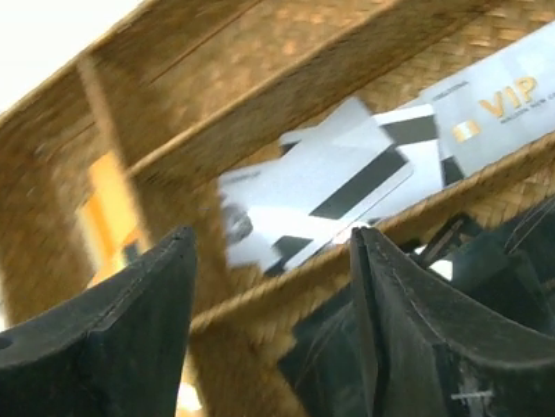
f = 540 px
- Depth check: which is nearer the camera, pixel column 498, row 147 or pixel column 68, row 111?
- Pixel column 498, row 147 is nearer.
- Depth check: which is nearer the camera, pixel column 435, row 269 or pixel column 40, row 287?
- Pixel column 435, row 269 is nearer.
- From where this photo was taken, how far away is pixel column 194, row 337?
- Around 256 mm.
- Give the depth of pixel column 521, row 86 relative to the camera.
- It's about 249 mm away.
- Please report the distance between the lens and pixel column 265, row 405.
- Approximately 284 mm.
